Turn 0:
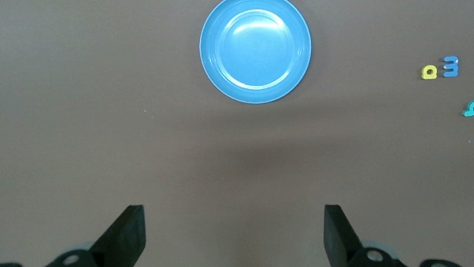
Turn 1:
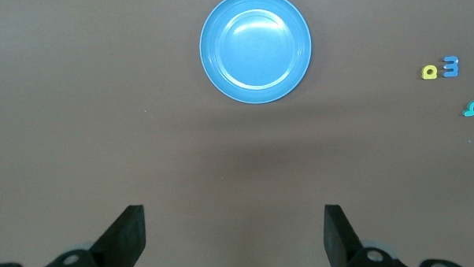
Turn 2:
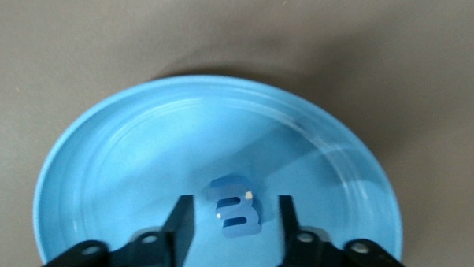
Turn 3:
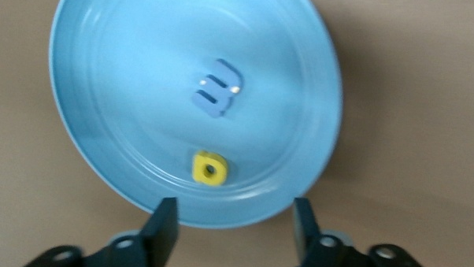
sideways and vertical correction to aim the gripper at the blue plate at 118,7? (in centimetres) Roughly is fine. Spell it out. left: eight centimetres, up: twelve centimetres
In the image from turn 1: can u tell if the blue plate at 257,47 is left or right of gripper right
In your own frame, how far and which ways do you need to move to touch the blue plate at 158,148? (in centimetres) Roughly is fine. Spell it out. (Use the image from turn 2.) left: four centimetres, up: three centimetres, forward: zero centimetres
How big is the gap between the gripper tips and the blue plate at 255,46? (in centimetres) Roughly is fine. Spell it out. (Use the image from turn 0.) forty-two centimetres
